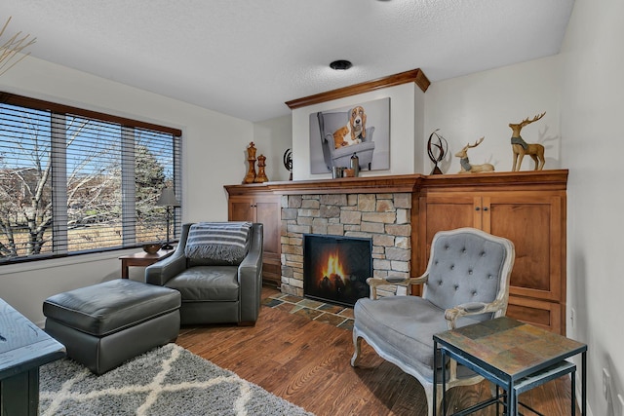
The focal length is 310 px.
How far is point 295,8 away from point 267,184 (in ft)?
7.36

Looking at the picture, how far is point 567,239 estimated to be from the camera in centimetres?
233

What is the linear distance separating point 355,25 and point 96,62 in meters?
2.35

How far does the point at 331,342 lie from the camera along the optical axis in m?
2.56

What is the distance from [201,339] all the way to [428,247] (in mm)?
2221

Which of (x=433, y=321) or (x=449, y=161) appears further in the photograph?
(x=449, y=161)

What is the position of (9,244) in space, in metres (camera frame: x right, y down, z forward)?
(-2.61, 0.31, 2.67)

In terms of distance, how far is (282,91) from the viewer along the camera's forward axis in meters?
3.53

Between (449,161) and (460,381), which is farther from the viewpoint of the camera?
(449,161)

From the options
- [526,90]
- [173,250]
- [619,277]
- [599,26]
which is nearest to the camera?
[619,277]

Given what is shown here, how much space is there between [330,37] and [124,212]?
2827 mm

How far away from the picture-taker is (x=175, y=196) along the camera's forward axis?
143 inches

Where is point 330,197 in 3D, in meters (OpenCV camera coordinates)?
(0.21, -0.12, 3.55)

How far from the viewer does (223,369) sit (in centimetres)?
211

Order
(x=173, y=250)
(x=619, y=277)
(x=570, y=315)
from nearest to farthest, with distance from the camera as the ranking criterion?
(x=619, y=277)
(x=570, y=315)
(x=173, y=250)

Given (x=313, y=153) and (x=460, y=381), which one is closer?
(x=460, y=381)

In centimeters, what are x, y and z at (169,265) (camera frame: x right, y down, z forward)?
(-133, 54, 289)

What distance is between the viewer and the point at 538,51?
259cm

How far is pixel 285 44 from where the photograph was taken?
2.48 meters

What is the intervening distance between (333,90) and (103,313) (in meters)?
2.95

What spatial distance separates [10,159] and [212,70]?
190 centimetres

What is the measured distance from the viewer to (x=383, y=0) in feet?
6.30

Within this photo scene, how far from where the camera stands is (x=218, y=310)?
276 centimetres
